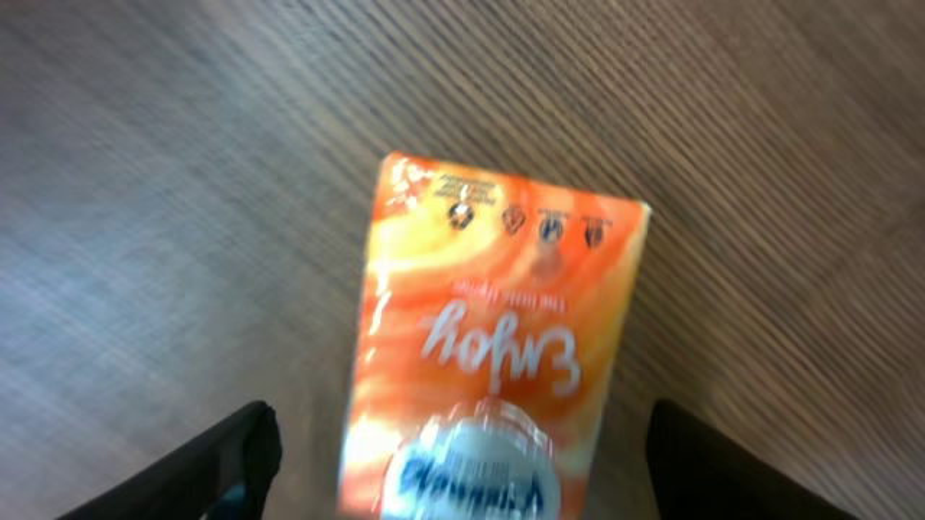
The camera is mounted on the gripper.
How far in front of the tool tip does the orange Kleenex pack near 502,252 sit along the gripper's pointing direction, ignoring sideways offset? Report lengths in m. A rough figure will do.
0.01 m.
To aim at the orange Kleenex pack near 502,252, where should the TCP go, across and up or down?
a) right 0.01 m / down 0.03 m
b) right 0.01 m / up 0.03 m
b
